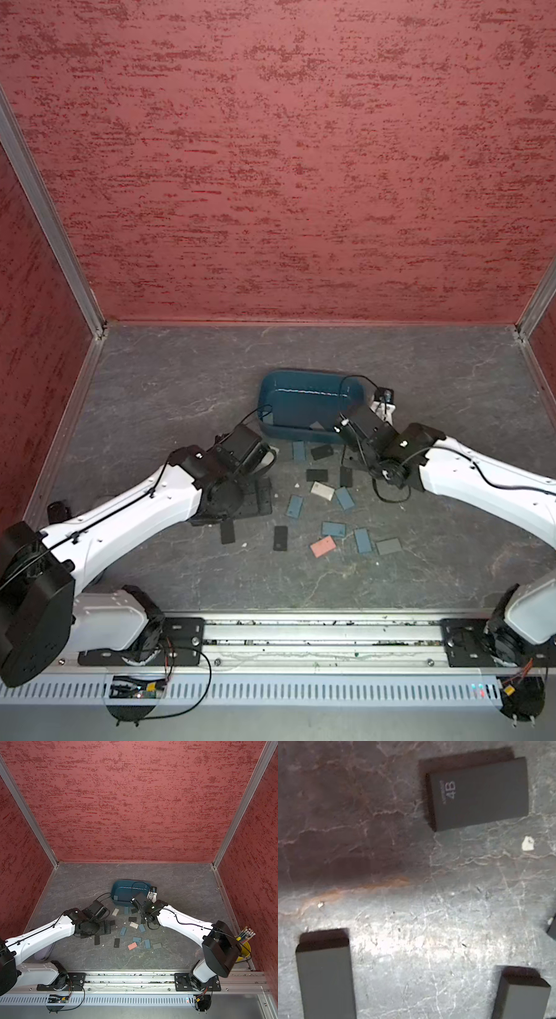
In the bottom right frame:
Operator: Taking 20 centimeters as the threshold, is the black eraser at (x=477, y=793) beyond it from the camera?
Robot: No.
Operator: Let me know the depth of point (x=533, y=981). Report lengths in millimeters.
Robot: 173 millimeters.
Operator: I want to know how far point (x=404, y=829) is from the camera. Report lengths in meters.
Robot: 0.143 meters.
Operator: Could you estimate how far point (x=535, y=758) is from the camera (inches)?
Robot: 5.8 inches.
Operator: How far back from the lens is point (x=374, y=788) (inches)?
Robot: 5.3 inches.
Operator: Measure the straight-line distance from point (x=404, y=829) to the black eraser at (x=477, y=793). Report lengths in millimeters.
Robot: 36 millimeters.
